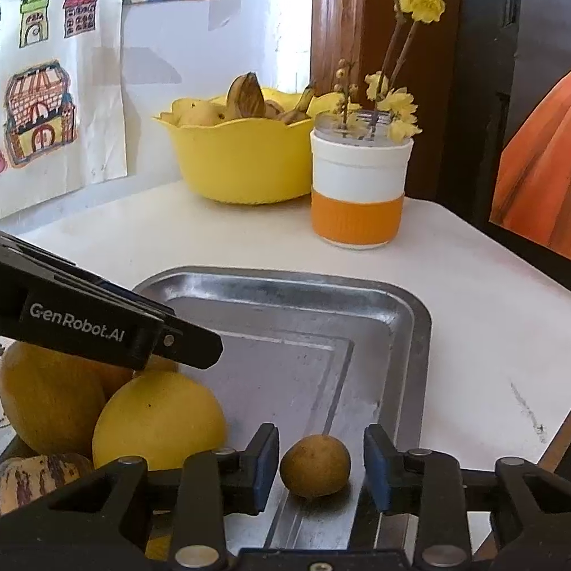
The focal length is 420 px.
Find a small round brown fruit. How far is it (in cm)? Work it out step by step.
Position in the image: (315, 464)
Endpoints: (305, 436), (325, 497)
Apparent size = sqrt((325 - 305)^2 + (497 - 436)^2) = 64 px
Real size ≈ 2.5 cm
Depth = focal length * real size / apparent size = 420 * 2.5 / 64 = 16.4 cm
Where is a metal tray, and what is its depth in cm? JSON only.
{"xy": [373, 306], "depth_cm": 26.0}
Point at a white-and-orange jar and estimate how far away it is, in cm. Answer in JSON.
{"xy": [356, 187], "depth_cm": 30.6}
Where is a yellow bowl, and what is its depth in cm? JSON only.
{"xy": [243, 159], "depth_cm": 34.3}
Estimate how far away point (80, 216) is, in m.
0.39
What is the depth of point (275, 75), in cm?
48.3
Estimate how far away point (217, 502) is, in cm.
7.3
